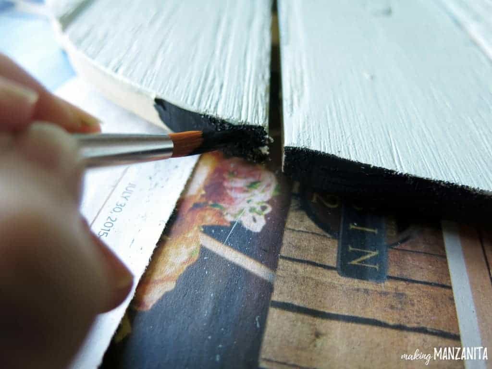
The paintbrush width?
0.2 inches
